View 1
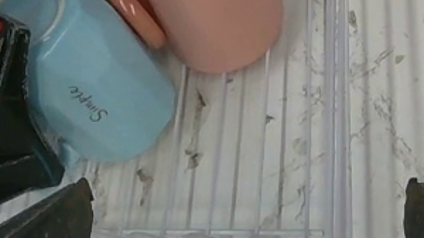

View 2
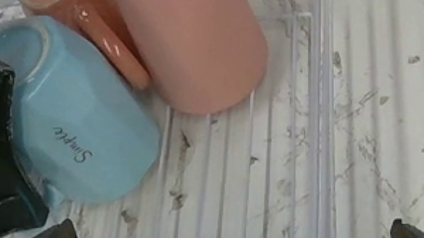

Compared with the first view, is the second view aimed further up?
yes
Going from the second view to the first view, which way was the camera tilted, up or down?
down
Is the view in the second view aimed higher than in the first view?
yes
